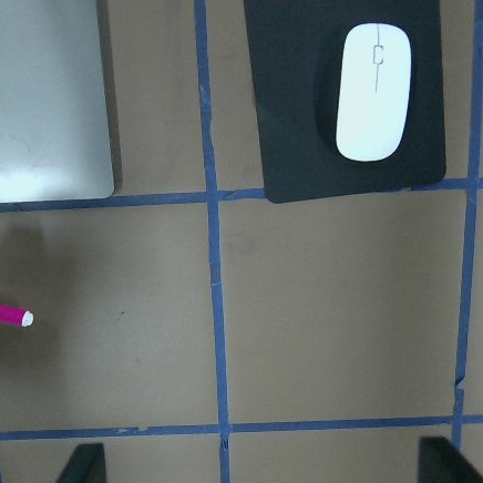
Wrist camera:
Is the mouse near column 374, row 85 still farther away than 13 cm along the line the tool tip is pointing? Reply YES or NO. YES
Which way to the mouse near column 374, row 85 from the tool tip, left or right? right
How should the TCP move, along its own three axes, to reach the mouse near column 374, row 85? right: 11.7 cm / up: 17.8 cm / forward: 29.4 cm
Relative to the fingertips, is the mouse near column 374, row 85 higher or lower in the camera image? higher
